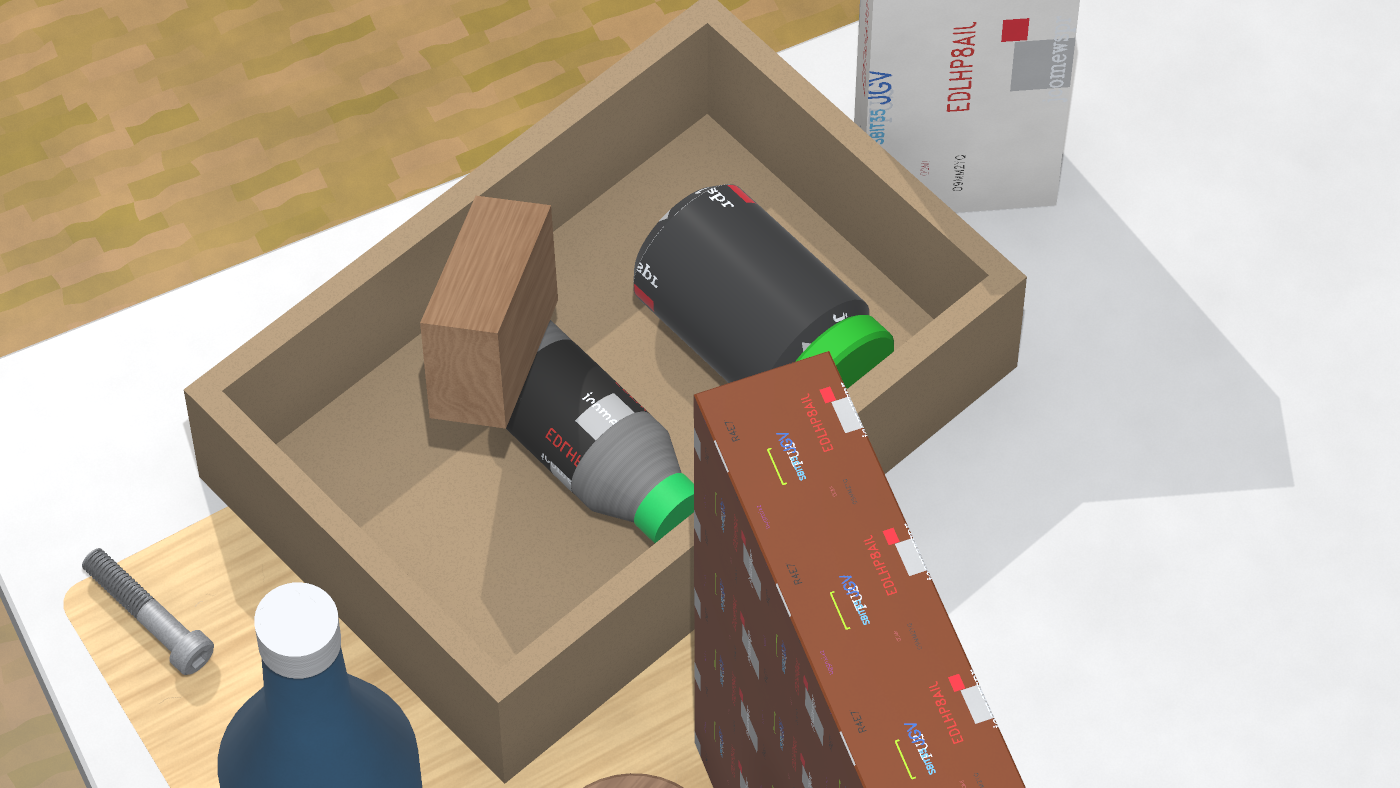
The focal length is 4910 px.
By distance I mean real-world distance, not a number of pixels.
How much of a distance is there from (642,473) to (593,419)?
0.103 feet

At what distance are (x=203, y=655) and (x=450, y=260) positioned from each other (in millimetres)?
198

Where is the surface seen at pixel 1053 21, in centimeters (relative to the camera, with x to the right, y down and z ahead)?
(14.9, -15.7, 207.2)

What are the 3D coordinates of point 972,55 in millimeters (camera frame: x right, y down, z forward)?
(116, -144, 2089)

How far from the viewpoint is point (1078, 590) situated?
6.890 ft

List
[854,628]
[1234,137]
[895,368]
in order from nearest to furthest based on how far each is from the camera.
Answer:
[854,628]
[895,368]
[1234,137]

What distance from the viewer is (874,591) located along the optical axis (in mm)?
1770

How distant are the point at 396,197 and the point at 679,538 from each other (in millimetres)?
1065

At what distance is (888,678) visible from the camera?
175.2 cm

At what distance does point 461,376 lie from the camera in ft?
6.71

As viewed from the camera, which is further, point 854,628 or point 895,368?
point 895,368

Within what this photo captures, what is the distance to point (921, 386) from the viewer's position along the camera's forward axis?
2.09 meters

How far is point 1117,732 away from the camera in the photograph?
206.6 centimetres

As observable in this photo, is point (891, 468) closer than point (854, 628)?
No

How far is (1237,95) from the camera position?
2229 mm

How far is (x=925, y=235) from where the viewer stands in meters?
2.12

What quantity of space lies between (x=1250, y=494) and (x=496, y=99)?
106.6 centimetres

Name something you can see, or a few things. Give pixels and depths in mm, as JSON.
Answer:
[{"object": "bolt", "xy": [150, 613], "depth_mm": 2077}, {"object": "jar", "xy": [751, 291], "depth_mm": 2097}]
